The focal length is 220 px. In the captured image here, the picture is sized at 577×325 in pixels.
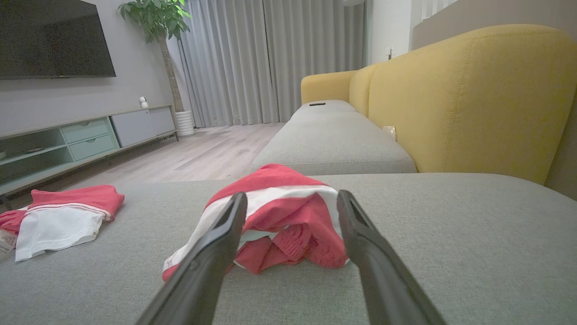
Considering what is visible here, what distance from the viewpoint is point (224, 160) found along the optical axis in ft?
6.683

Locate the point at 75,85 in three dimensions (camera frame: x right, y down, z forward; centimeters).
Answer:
(-211.6, -93.5, 210.3)

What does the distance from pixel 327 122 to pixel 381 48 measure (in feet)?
6.151

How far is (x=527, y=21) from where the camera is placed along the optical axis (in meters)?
0.622

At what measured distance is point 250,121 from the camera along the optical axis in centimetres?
406.9

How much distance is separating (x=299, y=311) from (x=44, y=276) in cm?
34.8

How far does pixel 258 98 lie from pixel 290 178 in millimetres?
3963

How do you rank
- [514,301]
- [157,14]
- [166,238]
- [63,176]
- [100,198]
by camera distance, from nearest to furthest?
[514,301] → [166,238] → [100,198] → [63,176] → [157,14]

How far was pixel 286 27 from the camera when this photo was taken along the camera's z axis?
11.127 ft

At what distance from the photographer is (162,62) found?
11.017 ft

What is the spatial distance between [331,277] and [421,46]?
173.6cm

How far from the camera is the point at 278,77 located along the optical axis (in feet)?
12.154

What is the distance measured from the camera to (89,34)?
2.145 metres

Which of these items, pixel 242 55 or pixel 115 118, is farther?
pixel 242 55

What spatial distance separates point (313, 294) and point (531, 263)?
9.49 inches

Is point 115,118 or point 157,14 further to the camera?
point 157,14

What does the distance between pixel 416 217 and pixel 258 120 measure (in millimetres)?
3967

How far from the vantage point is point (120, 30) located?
2.603 metres

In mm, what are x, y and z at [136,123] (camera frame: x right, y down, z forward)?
(-1688, -626, 2428)

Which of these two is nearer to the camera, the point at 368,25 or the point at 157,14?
the point at 157,14

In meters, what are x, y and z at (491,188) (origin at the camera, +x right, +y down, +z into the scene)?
(0.364, 0.014, 0.386)

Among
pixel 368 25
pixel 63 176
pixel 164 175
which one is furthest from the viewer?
pixel 368 25

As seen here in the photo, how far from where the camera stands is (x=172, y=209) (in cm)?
40.7
